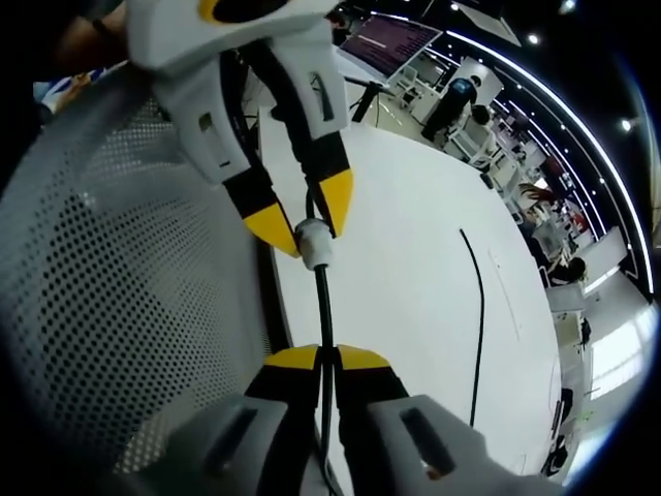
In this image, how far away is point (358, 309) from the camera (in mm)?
274

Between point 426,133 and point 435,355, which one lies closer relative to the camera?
point 435,355

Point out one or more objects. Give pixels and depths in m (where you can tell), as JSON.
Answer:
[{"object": "black cable", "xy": [322, 300]}, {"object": "gland", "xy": [312, 243], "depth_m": 0.118}]

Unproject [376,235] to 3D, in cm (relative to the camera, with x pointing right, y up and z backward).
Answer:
(7.6, 2.5, -35.2)

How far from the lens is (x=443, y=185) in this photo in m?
0.573

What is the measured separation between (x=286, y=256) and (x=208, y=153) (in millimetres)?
202

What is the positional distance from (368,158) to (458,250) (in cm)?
29.4

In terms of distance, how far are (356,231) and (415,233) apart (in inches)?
5.39

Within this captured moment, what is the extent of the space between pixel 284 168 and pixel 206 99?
30.0cm

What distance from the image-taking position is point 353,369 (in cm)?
8.2

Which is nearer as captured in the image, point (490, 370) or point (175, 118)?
point (175, 118)

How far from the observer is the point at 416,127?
3.239 meters

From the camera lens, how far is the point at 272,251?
0.883 ft

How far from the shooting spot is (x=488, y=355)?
321mm

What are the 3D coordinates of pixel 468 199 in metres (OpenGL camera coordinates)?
(0.463, 0.169, -0.614)

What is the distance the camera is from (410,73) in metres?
3.205

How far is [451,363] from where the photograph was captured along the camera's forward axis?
0.931 feet

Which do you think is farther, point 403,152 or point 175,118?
point 403,152
